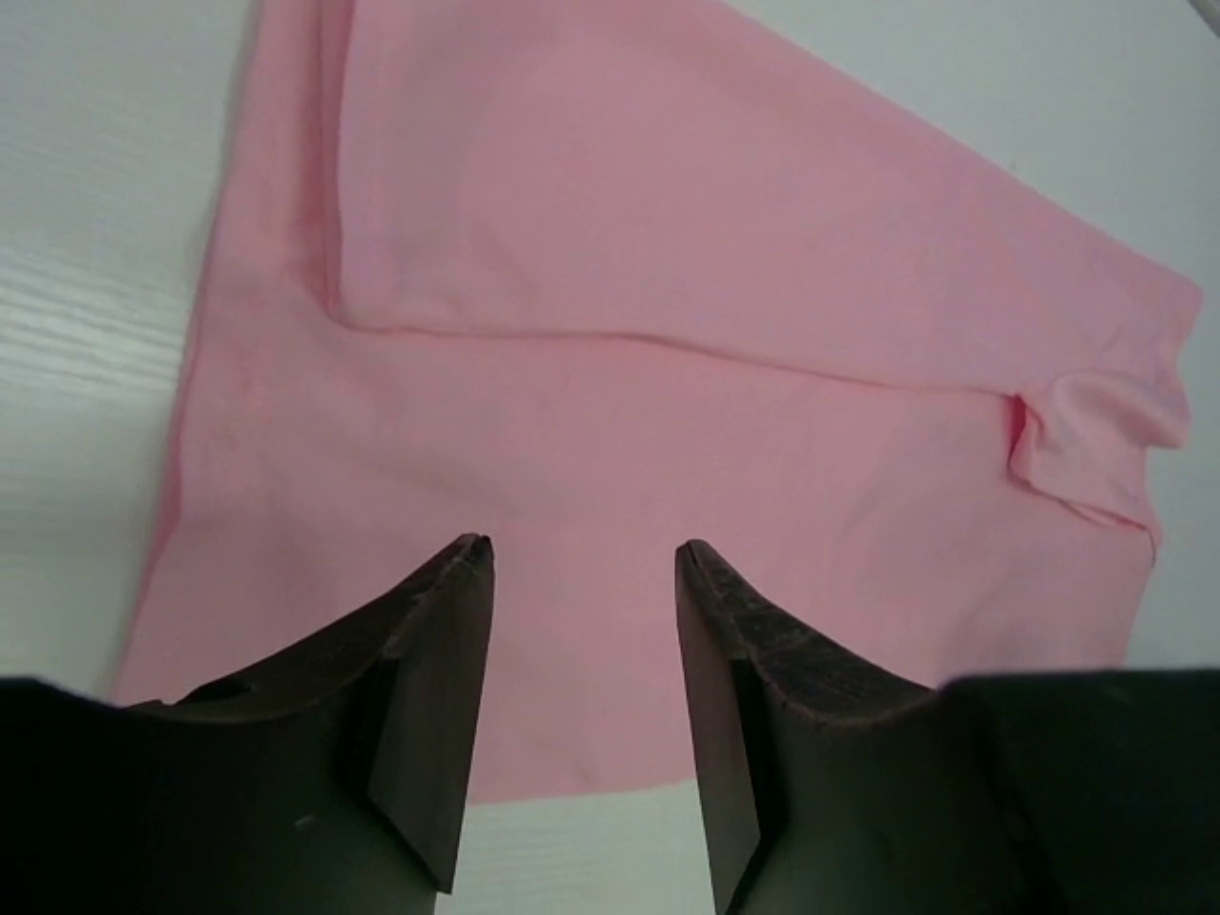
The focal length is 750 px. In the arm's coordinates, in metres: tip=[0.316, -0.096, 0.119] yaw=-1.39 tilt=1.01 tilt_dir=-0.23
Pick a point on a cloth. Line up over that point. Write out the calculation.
Cloth: pixel (595, 284)
Spot straight below the gripper: (418, 518)
Gap right in the image ≈ 0.065 m
Gap up in the image ≈ 0.083 m
Image right, in the arm's axes = (cos(yaw), sin(yaw)) = (cos(-1.39), sin(-1.39)) = (0.180, -0.984)
Image up, in the arm's axes = (-sin(yaw), cos(yaw)) = (0.984, 0.180)
Move = gap right * image right + gap up * image up = 0.065 * (0.180, -0.984) + 0.083 * (0.984, 0.180) = (0.093, -0.049) m
Target = tip + move = (0.316, -0.096) + (0.093, -0.049) = (0.409, -0.145) m
Length of the move = sqrt(0.093^2 + (-0.049)^2) = 0.105 m
Already lined up (within 0.02 m)? 0.105 >= 0.02, so no
